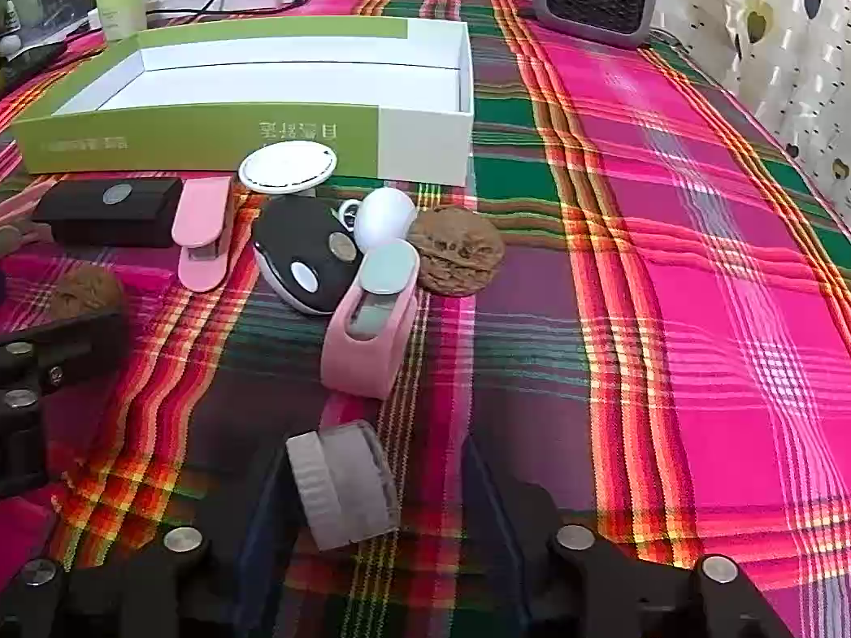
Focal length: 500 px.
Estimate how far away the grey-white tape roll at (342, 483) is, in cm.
10.5
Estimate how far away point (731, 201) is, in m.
0.212
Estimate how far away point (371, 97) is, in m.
0.267
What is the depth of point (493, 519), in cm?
8.6
